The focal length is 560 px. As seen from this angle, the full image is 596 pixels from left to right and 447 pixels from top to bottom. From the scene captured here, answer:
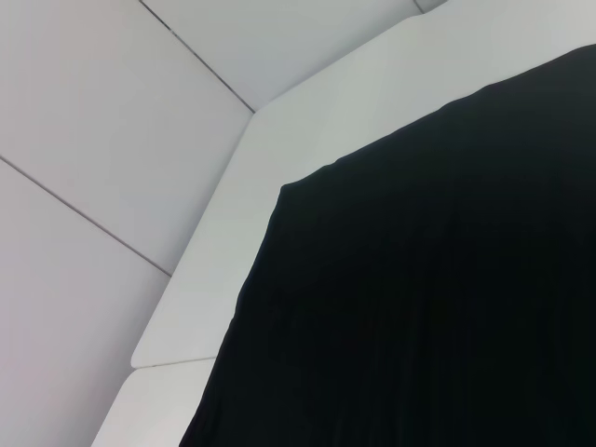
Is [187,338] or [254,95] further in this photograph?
[254,95]

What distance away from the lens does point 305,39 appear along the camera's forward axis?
3.263ft

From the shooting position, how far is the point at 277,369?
58.2 cm

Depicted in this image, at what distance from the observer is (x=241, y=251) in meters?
0.813

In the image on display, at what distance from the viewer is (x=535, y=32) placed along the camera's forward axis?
0.625 meters

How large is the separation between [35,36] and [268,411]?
67.4 centimetres

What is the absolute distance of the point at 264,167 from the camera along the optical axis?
945mm

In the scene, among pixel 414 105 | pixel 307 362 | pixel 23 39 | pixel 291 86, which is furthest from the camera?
pixel 291 86

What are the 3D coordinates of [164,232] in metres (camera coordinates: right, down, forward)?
(-0.241, 0.013, 0.978)

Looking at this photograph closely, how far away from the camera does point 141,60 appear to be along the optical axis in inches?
38.57

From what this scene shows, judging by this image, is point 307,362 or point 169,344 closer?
point 307,362

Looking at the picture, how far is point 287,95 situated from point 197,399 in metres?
0.615

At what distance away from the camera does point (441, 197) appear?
1.845 feet

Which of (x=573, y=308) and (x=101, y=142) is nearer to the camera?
(x=573, y=308)

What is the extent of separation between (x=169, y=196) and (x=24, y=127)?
252 millimetres

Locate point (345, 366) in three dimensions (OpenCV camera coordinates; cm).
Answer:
(3.7, 12.9, 51.5)

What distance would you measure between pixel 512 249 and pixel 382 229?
0.164m

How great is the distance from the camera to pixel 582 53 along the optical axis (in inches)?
21.56

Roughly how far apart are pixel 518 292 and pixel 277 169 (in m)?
0.529

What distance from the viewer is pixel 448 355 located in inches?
17.41

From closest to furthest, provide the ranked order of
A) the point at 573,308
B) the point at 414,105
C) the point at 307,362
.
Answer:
the point at 573,308
the point at 307,362
the point at 414,105

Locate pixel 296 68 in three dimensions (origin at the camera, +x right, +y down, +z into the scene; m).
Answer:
(-0.013, -0.289, 1.043)

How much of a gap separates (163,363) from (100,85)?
466mm
